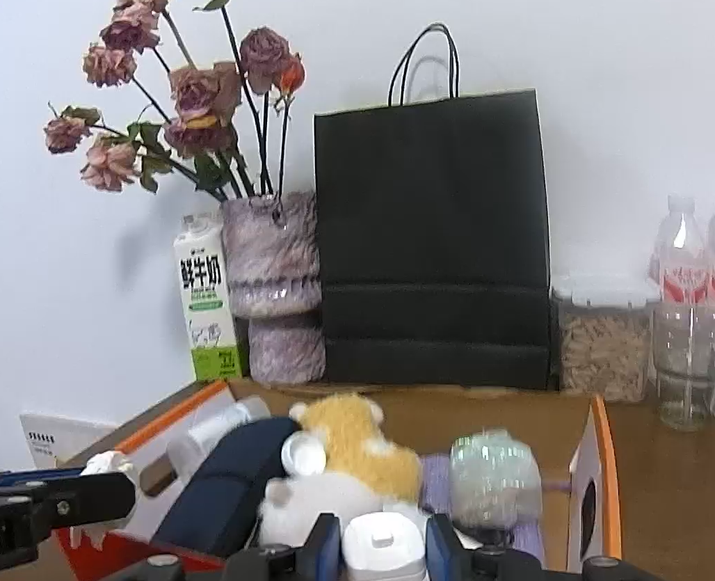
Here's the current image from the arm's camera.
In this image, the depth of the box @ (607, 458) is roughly 256 millimetres.
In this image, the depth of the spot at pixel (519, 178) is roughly 482 millimetres.
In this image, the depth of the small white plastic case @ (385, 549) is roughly 123 millimetres.
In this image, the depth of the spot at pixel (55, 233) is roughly 930 millimetres.
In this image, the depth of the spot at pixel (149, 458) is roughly 356 millimetres.
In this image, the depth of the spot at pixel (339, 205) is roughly 572 millimetres.
